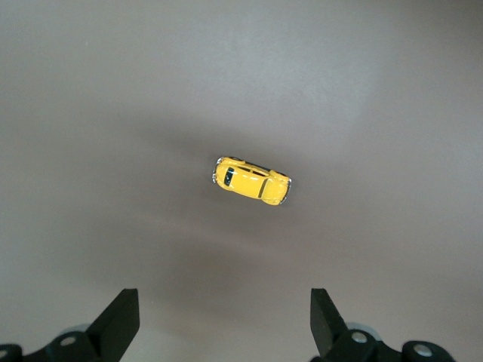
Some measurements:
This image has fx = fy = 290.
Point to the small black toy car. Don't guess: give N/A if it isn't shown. N/A
In the real world, how wide is the yellow beetle car? I need it in centimeters. Don't guess: give N/A if it isn't shown. 4.5 centimetres
